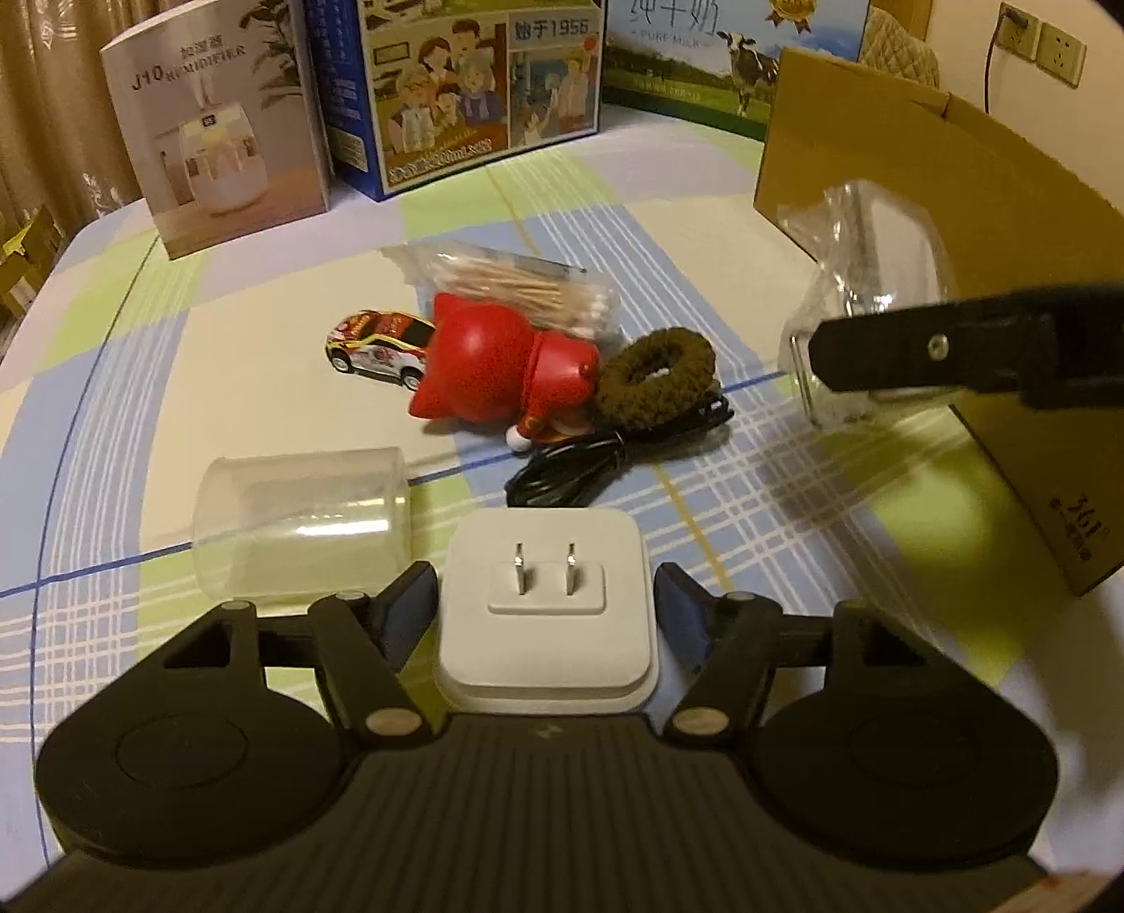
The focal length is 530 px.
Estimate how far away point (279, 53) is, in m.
0.224
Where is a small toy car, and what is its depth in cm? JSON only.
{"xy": [376, 343], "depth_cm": 21.3}
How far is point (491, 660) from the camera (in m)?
0.109
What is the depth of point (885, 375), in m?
0.102
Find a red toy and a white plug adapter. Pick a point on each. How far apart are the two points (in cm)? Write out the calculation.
Red toy: pixel (489, 366), depth ~ 18.6 cm
White plug adapter: pixel (544, 626), depth ~ 11.5 cm
Gap across the image ~ 7.2 cm
Depth gap = 18.6 - 11.5 = 7.1 cm
Total distance = sqrt(gap across the image**2 + depth gap**2) = sqrt(7.2**2 + 7.1**2) = 10.1 cm
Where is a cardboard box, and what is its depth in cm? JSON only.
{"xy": [427, 93], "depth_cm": 29.5}
